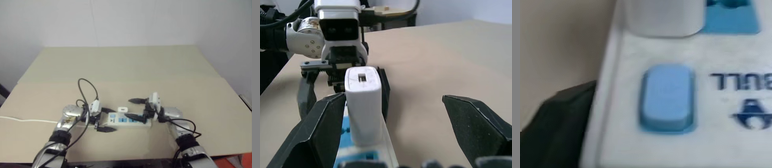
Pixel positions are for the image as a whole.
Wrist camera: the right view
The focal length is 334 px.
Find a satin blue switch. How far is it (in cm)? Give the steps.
Pixel: (667, 99)
Endpoints: (640, 97), (694, 97)
Size in the image = 694 − 640 = 54 px
Physical size ≈ 1.3 cm
Depth = focal length × physical size ÷ size in the image = 334 × 1.3 ÷ 54 = 8.0 cm
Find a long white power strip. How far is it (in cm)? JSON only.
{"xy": [752, 139], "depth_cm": 7.8}
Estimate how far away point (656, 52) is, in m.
0.096
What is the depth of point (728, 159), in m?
0.074
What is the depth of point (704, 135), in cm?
7.7
